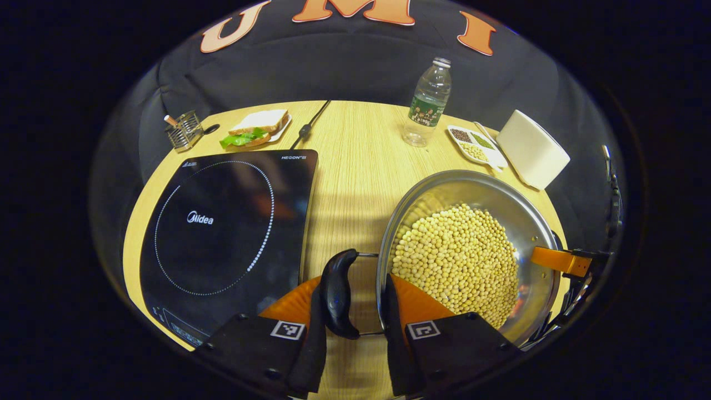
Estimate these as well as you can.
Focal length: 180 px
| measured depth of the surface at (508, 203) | 18.4 centimeters. |
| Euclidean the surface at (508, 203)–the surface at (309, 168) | 27.3 centimeters. |
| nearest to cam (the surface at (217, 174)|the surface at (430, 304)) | The surface at (430, 304). |
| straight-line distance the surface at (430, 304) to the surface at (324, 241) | 13.8 centimeters. |
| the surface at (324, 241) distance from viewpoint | 19.4 centimeters. |
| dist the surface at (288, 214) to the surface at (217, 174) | 12.8 centimeters. |
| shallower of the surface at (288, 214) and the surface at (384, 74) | The surface at (288, 214). |
